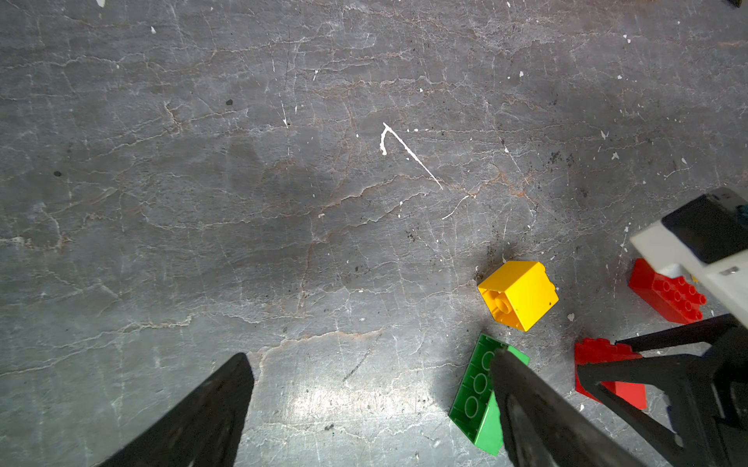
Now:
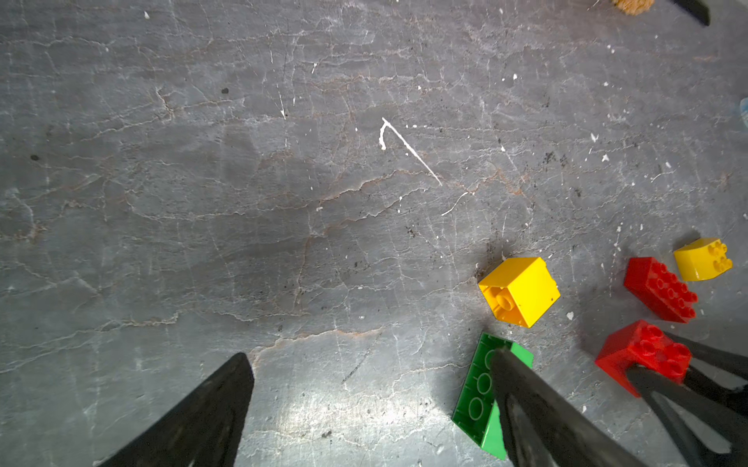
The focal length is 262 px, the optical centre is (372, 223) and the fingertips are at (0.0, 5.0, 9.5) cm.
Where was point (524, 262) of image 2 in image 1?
[523, 267]
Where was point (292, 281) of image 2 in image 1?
[296, 285]
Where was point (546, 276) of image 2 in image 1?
[544, 281]
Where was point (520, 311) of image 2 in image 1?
[517, 315]
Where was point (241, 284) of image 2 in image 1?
[248, 288]
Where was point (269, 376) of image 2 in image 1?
[275, 374]
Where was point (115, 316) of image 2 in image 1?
[134, 318]
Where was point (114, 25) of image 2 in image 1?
[123, 42]
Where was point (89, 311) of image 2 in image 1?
[112, 314]
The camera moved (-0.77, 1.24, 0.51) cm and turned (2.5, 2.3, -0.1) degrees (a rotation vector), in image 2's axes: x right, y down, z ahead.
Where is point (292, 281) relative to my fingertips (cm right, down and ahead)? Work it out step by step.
Same point in image 1: (296, 285)
Lens distortion: small
Without the rotation = (296, 285) rotated by (-2.5, -2.3, 0.1) degrees = (283, 298)
Disparity in y = 298 − 281 = 17 px
Pixels from centre = 298 − 223 = 75 px
Depth = (focal length × move down − pixels from centre × move ahead) ÷ disparity = (262 × 1.24 − 75 × 0.51) ÷ 17 = (324.88 − 38.25) ÷ 17 = 286.63 ÷ 17 = 16.9 cm
Right of the camera ≈ -5.2 cm
Down from the camera ≈ 3.5 cm
Offset = (right, down, depth) − fingertips = (-5.2, 3.5, 16.9) − (0.0, 5.0, 9.5) = (-5.2, -1.5, 7.4) cm
Would closing now pinch that exact spot? no
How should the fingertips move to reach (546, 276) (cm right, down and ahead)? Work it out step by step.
Same point in image 1: (544, 281)
Lens distortion: small
Without the rotation = (544, 281) rotated by (-2.5, -2.3, 0.1) degrees = (531, 292)
Disparity in y = 292 − 276 = 16 px
Pixels from centre = 292 − 223 = 69 px
Depth = (focal length × move down − pixels from centre × move ahead) ÷ disparity = (262 × 1.24 − 69 × 0.51) ÷ 16 = (324.88 − 35.19) ÷ 16 = 289.69 ÷ 16 = 18.1 cm
Right of the camera ≈ 12.0 cm
Down from the camera ≈ 3.5 cm
Offset = (right, down, depth) − fingertips = (12.0, 3.5, 18.1) − (0.0, 5.0, 9.5) = (12.0, -1.5, 8.6) cm
Would closing now pinch that exact spot? no
